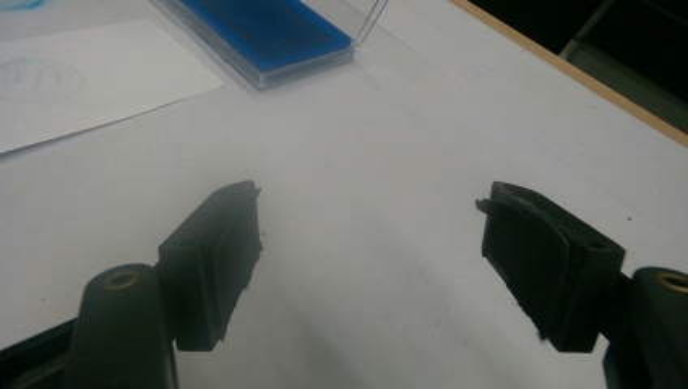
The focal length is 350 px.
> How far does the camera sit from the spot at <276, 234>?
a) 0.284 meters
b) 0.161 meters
b)
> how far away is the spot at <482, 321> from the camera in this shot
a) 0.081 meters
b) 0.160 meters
b)
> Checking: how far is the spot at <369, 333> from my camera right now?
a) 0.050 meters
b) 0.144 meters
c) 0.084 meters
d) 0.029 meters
b)
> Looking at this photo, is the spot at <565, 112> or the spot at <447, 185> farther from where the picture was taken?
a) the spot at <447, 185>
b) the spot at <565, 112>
b)
